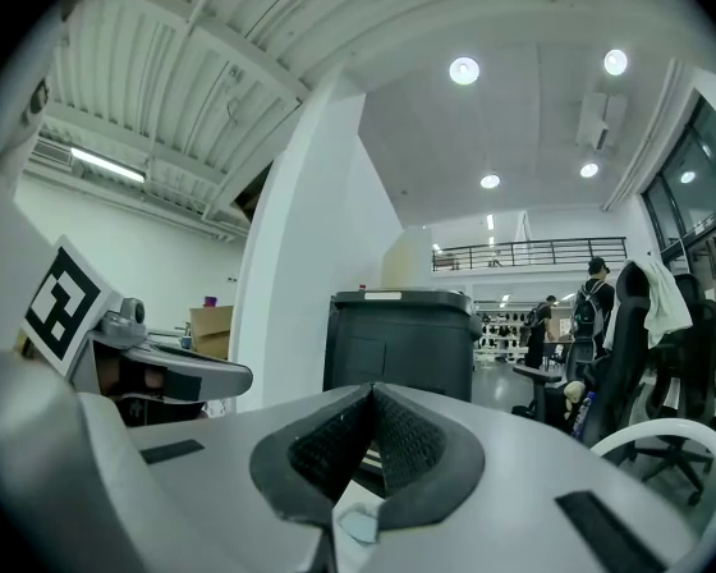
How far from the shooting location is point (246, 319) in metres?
0.63

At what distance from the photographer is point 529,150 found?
2.91 metres

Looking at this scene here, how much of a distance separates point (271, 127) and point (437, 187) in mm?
5114

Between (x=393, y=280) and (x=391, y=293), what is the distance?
5.292 feet

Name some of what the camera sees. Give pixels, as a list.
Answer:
- dish [361,523]

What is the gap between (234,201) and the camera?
8.223 feet

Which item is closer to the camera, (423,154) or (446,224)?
(423,154)

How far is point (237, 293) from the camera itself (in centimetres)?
134.8

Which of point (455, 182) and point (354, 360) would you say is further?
point (455, 182)

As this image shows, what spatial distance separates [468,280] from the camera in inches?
206.71

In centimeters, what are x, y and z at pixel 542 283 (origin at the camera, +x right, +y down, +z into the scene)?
(501.9, -12.1, 397.0)

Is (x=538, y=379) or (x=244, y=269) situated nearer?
(x=538, y=379)

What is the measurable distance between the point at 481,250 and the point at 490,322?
87.72 inches

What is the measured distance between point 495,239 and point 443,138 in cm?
330.4

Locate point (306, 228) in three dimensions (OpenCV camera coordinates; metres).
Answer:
(-0.179, -0.200, 0.647)

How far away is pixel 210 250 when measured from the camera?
11.391ft

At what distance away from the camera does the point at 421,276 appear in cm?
176.6

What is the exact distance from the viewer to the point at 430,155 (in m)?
4.19
